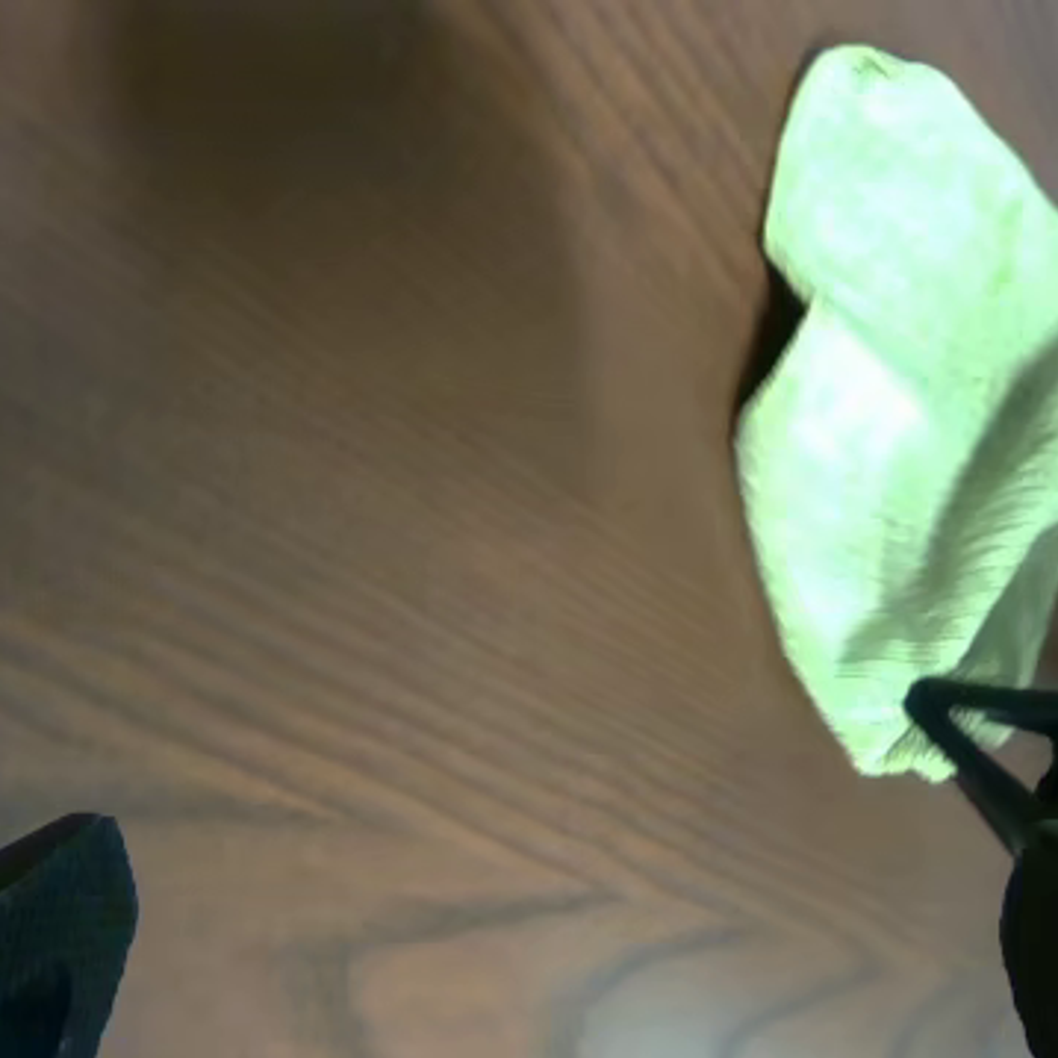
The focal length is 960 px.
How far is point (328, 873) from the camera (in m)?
0.24
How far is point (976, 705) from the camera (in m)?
0.35
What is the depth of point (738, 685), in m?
0.34
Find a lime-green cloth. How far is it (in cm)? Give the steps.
Pixel: (985, 322)
Edge pixels: (793, 661), (1013, 157)
Apparent size = sqrt((1013 - 793)**2 + (661 - 157)**2) = 550 px
Real size ~ 21.7 cm
Distance = focal length * real size / apparent size = 960 * 21.7 / 550 = 37.9 cm
